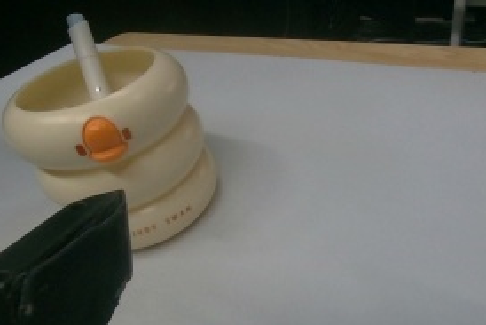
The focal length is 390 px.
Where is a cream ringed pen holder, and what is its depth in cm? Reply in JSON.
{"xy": [114, 142], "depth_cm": 18.7}
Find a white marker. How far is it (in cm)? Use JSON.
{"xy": [84, 45], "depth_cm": 23.0}
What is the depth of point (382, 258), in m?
0.210
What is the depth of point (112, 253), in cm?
7.3
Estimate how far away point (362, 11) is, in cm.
196.8
